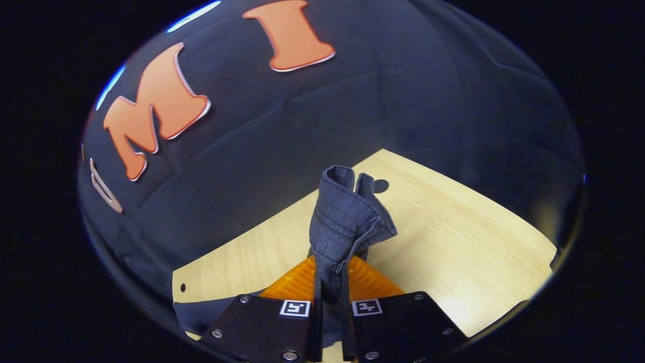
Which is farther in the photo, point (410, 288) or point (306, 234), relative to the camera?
point (306, 234)

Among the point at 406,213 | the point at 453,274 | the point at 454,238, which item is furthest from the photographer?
the point at 406,213

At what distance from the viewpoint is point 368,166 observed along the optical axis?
0.37 m

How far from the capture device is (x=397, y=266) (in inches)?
6.71

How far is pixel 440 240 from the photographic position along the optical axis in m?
0.17

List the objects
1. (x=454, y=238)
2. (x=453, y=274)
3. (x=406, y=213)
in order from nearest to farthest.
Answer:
(x=453, y=274)
(x=454, y=238)
(x=406, y=213)

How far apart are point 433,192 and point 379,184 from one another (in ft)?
0.35

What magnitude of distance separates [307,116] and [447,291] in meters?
0.41

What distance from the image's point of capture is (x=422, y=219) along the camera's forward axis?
214mm

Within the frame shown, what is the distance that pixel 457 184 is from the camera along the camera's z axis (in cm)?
23.2

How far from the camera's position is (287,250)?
25.9 centimetres

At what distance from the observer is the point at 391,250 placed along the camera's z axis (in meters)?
0.19

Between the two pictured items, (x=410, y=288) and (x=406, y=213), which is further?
(x=406, y=213)

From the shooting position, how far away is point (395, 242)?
7.93 inches

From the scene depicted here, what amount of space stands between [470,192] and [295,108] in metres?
0.38

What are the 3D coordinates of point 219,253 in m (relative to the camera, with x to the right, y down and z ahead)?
(-0.239, 0.187, 0.308)

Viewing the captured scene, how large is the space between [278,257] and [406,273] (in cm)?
19.8

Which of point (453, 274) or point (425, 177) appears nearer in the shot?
point (453, 274)

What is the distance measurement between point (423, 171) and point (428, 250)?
0.19 m

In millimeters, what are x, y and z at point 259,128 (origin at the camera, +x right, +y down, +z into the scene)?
(-126, -120, 308)

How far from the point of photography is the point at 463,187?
0.22 meters

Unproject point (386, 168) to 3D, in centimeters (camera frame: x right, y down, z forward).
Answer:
(13.7, -3.2, 34.5)

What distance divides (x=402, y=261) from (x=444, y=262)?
0.06m
